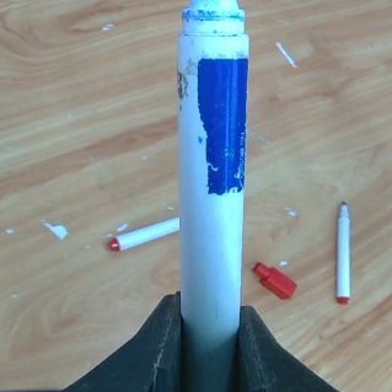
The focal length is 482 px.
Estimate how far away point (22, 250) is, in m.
0.29
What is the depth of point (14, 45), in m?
0.32
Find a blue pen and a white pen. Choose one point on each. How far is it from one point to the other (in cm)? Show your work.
Blue pen: pixel (213, 198), depth ~ 10.2 cm
White pen: pixel (209, 271), depth ~ 10.9 cm
Gap across the image ~ 1.6 cm
Depth gap = 10.9 - 10.2 = 0.7 cm
Straight-line distance = sqrt(gap across the image**2 + depth gap**2) = sqrt(1.6**2 + 0.7**2) = 1.7 cm
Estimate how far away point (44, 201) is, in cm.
30.4
